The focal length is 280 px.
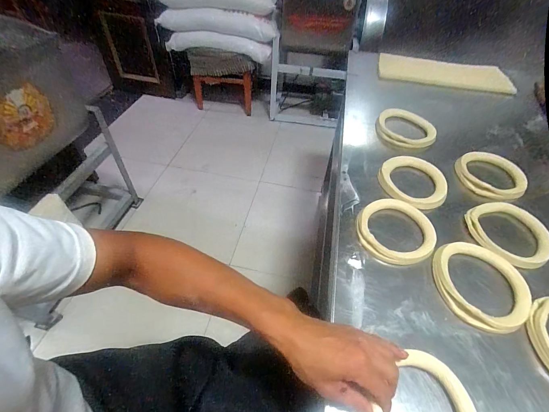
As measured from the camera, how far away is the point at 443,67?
1049mm

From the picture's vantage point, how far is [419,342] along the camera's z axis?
38.8 centimetres

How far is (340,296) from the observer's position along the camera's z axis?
42.6 centimetres

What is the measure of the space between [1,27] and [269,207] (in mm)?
1330

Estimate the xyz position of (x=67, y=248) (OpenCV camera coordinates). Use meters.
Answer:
(-0.208, 0.043, 0.285)

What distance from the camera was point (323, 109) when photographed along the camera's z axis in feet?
7.30

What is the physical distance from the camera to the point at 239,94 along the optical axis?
7.553 feet

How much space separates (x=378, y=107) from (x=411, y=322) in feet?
2.63

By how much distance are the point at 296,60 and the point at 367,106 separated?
4.986 feet

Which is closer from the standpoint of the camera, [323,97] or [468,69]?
[468,69]

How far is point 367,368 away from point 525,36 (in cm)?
197.5

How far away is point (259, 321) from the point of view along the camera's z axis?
0.33 meters

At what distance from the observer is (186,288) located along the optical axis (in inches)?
13.90

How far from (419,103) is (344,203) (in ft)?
2.15

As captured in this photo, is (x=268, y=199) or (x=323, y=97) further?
(x=323, y=97)

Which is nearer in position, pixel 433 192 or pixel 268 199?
pixel 433 192

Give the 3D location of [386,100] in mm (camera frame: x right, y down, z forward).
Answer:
(392, -371, 992)

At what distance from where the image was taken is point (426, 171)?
613 millimetres

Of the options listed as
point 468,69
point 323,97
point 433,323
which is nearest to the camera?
point 433,323

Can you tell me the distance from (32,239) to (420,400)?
46.0 centimetres

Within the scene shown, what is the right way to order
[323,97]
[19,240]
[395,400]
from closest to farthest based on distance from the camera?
[19,240] < [395,400] < [323,97]

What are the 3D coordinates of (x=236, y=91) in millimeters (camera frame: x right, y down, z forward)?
(-305, -924, 2287)

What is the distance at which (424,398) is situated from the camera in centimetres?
34.8
